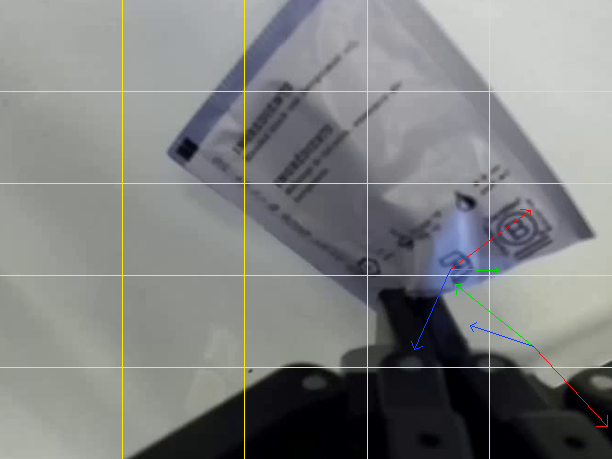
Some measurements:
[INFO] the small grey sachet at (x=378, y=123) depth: 145 millimetres
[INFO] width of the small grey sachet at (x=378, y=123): 74 millimetres
